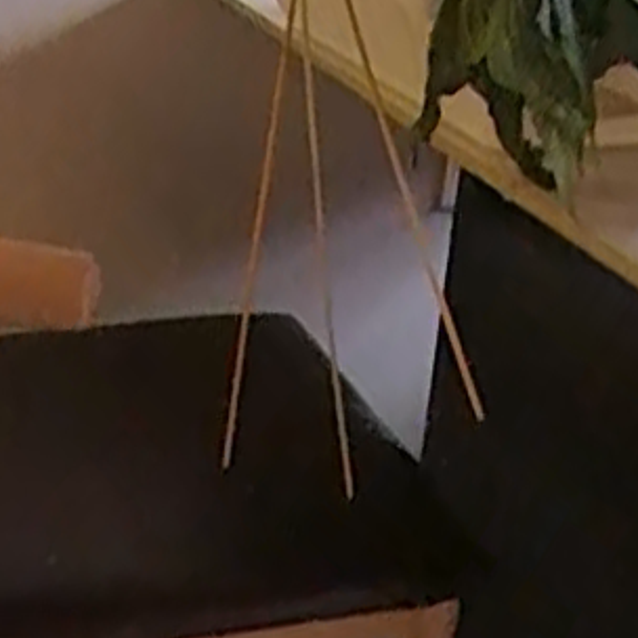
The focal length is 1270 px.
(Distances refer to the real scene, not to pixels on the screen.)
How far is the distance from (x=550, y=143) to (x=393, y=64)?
0.399ft

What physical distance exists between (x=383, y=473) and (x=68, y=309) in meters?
0.408

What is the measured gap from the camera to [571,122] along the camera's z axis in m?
0.582

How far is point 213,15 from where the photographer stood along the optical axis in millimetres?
1038

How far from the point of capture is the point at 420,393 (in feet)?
3.111

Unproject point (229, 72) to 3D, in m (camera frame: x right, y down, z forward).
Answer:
(-0.072, -0.199, 1.021)

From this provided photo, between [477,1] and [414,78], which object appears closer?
[477,1]

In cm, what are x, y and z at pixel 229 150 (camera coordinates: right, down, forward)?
(-7.2, -13.6, 101.8)

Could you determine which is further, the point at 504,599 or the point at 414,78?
the point at 504,599

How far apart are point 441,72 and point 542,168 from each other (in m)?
0.070

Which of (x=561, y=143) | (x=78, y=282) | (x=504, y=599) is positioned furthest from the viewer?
(x=504, y=599)

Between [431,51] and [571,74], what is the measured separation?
82 millimetres

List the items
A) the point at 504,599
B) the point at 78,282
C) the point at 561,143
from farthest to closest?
the point at 504,599 → the point at 78,282 → the point at 561,143

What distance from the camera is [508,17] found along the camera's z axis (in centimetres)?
57.6

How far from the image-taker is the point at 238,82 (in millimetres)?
1014

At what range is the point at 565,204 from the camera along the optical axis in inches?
23.29

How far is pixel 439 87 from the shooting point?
630mm

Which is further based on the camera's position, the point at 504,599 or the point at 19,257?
the point at 504,599

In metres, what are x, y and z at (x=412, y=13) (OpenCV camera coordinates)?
(0.048, -0.156, 0.646)

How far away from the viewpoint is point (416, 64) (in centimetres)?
64.7

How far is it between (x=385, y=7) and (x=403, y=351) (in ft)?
1.082

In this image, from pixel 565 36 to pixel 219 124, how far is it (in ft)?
1.608

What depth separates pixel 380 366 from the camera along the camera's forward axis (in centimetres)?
96.8
